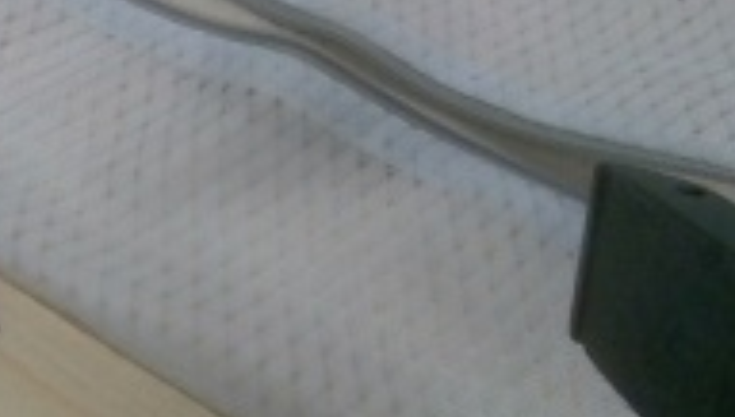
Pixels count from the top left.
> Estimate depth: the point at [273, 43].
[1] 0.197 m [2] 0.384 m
[1] 0.197 m
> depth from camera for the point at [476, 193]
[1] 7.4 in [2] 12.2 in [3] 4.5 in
[1] 7.4 in
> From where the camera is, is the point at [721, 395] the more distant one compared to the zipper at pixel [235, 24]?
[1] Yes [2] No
[2] No
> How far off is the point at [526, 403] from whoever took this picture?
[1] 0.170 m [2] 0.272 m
[1] 0.170 m
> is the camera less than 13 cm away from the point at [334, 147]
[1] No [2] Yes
[1] No
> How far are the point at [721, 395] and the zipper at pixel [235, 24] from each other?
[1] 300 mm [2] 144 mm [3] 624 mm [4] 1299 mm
[2] 144 mm
